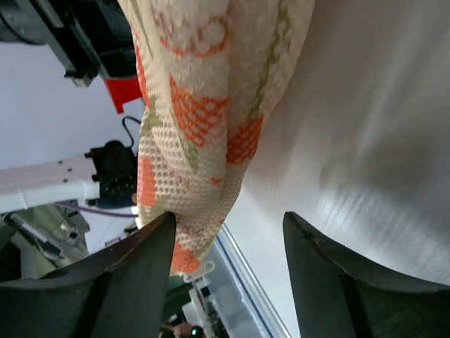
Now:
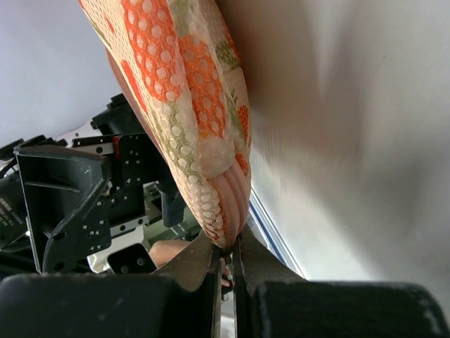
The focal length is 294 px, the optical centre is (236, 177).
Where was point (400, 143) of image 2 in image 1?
[370, 159]
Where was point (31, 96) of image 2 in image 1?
[15, 146]
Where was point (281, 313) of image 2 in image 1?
on the gripper
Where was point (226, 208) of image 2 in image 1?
moved
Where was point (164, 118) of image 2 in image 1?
moved
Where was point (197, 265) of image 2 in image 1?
on the gripper
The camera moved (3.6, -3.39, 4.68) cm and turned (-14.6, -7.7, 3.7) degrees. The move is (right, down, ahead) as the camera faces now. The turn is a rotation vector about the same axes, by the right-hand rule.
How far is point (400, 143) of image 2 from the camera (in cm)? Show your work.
Match in image 1: (370, 159)
Lens distortion: small
With the camera's turn undone = (370, 159) rotated by (14.6, 7.7, -3.7) degrees = (427, 65)
Parallax in y = 65 − 143 = -78 px
Pixels from centre = 65 − 177 = -112 px
Depth = (focal length × move down − pixels from centre × move ahead) / parallax = (294 × (-3.39) − (-112) × 4.68) / (-78) = (-996.66 − (-524.16)) / (-78) = -472.5 / (-78) = 6.1 cm
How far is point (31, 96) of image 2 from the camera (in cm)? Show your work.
Match in image 1: (15, 146)
Lens distortion: small
With the camera's turn undone = (15, 146) rotated by (14.6, 7.7, -3.7) degrees = (58, 86)
Parallax in x = 58 − 31 = 27 px
Pixels from centre = 58 − 236 = -178 px
Depth = (focal length × move right − pixels from centre × move ahead) / parallax = (294 × 3.6 − (-178) × 4.68) / 27 = (1058.4 − (-833.04)) / 27 = 1891.44 / 27 = 70.1 cm
